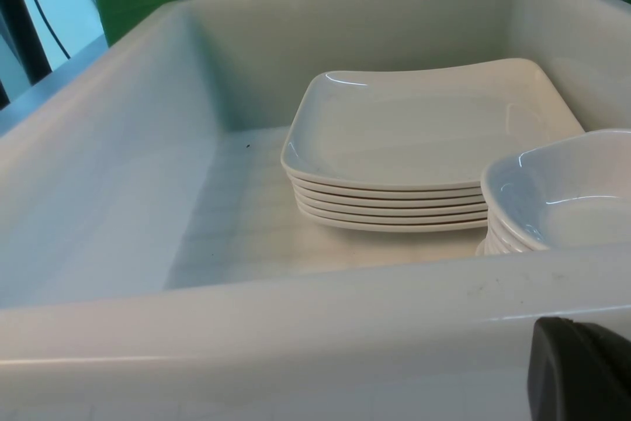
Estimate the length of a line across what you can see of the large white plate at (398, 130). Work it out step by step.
Actual size ≈ 23.6 cm
Edge pixels: (287, 138), (574, 116)
Size in the image = sqrt((574 - 287)^2 + (138 - 116)^2) = 288 px
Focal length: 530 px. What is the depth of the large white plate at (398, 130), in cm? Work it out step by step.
Depth = focal length * actual size / size in the image = 530 * 23.6 / 288 = 43.4 cm
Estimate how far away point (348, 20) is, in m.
0.56
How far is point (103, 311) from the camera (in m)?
0.15
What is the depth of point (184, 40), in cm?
51.2
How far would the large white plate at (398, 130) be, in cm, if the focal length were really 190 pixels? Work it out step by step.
Depth = focal length * actual size / size in the image = 190 * 23.6 / 288 = 15.6 cm
